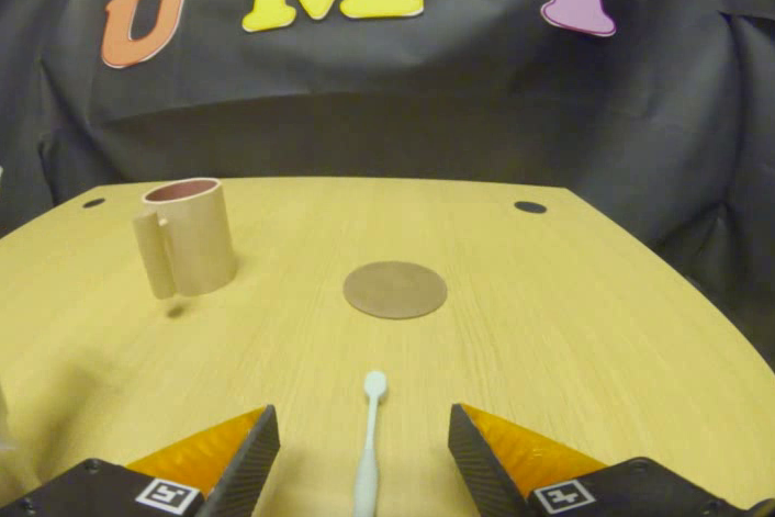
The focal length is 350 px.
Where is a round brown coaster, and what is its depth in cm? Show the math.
Pixel: (394, 289)
Opposite edges: (343, 290), (447, 290)
Size in the image = 447 - 343 = 104 px
Physical size ≈ 9.3 cm
Distance from the camera = focal length · physical size / size in the image = 350 · 9.3 / 104 = 31.3 cm
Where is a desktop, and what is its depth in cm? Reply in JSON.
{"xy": [597, 346], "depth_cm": 22.9}
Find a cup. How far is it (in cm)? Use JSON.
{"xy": [186, 236], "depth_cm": 26.5}
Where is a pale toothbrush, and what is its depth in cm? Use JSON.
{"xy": [363, 498], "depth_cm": 12.9}
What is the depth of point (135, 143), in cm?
68.5
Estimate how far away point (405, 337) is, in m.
0.253
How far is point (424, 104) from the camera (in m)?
0.577
